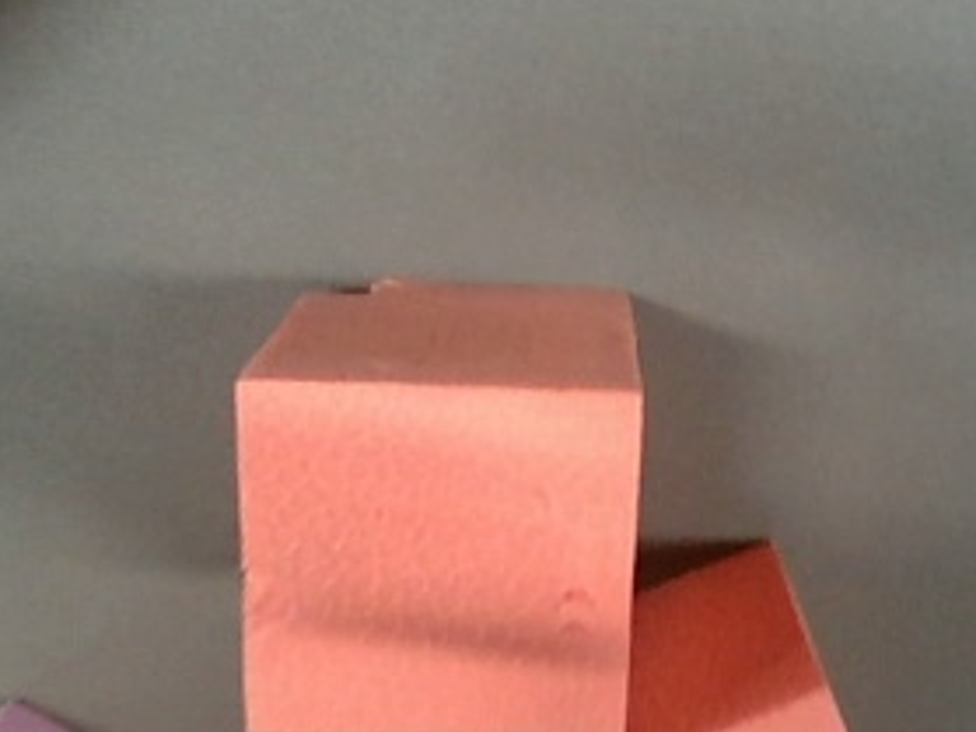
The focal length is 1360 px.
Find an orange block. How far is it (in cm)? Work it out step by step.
Location: (439, 436)
Edge pixels: (244, 508), (636, 514)
Span in pixels = sqrt((636 - 244)^2 + (514 - 508)^2) = 392 px
Actual span: about 5.8 cm
Depth = focal length * actual span / span in pixels = 1360 * 5.8 / 392 = 20.1 cm
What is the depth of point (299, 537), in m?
0.203
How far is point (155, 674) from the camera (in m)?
0.276
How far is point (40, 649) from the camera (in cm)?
27.3
